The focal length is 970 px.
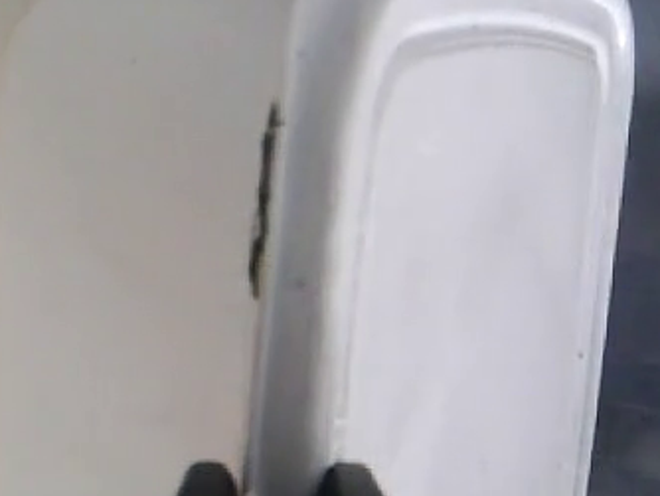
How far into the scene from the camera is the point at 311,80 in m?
0.104

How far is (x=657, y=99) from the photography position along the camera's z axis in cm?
53.1

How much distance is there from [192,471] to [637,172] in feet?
1.534

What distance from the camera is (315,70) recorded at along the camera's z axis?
105mm

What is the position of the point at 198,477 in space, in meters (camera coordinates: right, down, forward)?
(-0.015, 0.026, 0.109)

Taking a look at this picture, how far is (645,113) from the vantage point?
0.533m

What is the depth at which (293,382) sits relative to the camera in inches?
4.23

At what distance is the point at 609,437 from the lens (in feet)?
1.361

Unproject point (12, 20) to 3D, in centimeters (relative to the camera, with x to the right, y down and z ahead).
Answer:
(-8.5, -6.1, 26.1)

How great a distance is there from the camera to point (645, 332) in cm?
53.1

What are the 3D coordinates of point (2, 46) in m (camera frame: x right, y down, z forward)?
(-0.087, -0.054, 0.258)

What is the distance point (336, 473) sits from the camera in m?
0.112

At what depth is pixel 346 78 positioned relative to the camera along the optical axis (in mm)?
105

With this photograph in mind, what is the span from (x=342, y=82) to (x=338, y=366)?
31 mm

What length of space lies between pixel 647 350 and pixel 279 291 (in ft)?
1.508
